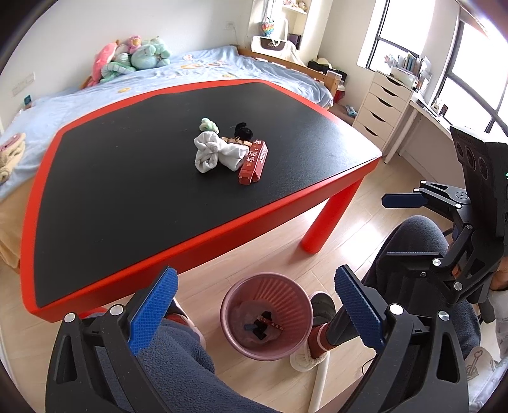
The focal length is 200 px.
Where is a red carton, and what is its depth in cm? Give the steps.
Position in the image: (254, 159)
Edge pixels: (245, 159), (263, 167)
Apparent span = √((263 − 245)² + (167 − 159)²) = 20 px
Real span ≈ 2.7 cm
Distance from the camera = focal length × real span ÷ apparent span = 200 × 2.7 ÷ 20 = 27.0 cm
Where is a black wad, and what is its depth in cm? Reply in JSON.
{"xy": [243, 131], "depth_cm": 28.2}
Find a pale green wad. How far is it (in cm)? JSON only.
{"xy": [208, 125], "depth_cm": 29.0}
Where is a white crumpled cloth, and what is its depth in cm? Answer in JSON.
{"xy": [214, 152], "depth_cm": 23.1}
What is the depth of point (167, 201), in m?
0.206
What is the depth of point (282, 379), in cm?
44.1
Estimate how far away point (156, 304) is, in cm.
8.0
